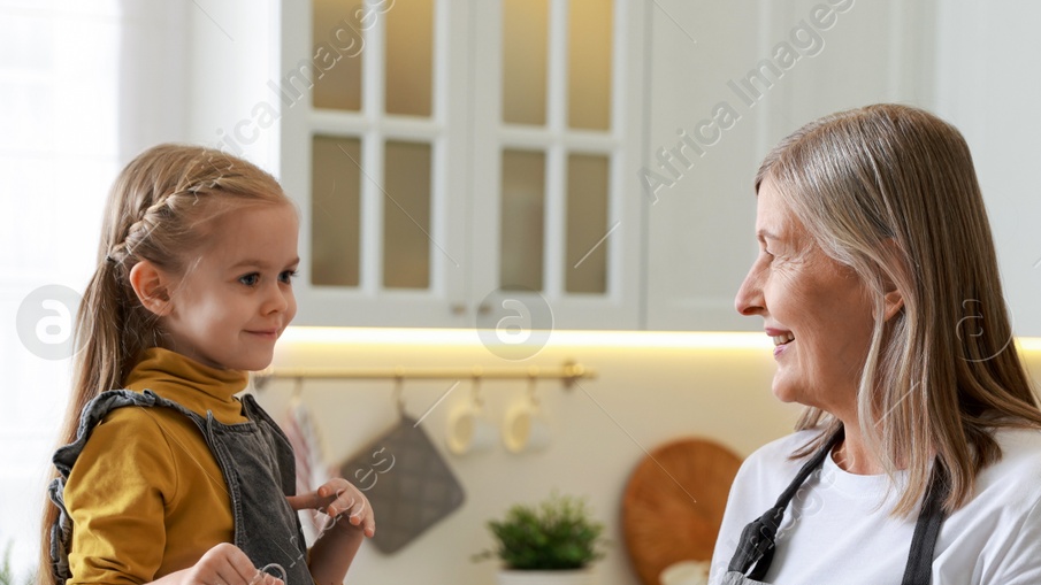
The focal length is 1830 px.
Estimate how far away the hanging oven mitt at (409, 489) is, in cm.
330.9
